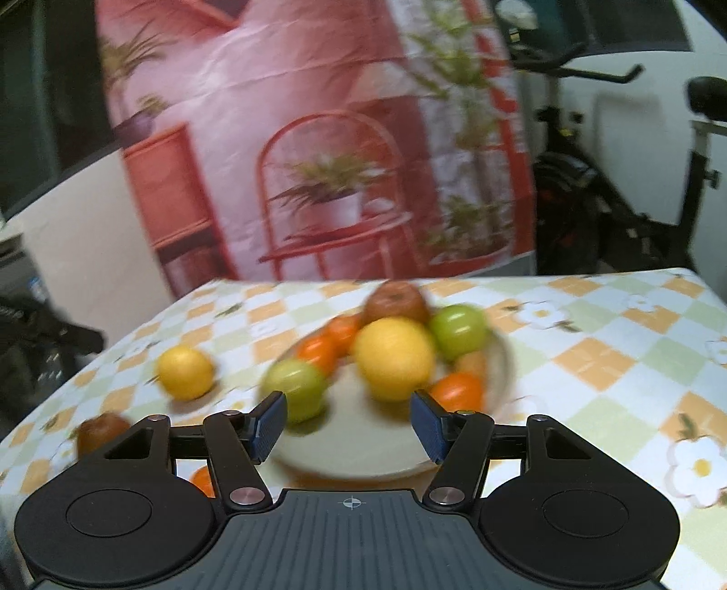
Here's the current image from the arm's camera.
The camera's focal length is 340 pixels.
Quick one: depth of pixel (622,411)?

16.4 centimetres

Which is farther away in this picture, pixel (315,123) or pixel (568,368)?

pixel (315,123)

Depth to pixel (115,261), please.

102.4 centimetres

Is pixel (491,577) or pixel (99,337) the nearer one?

pixel (491,577)

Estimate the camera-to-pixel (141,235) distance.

102.6 centimetres

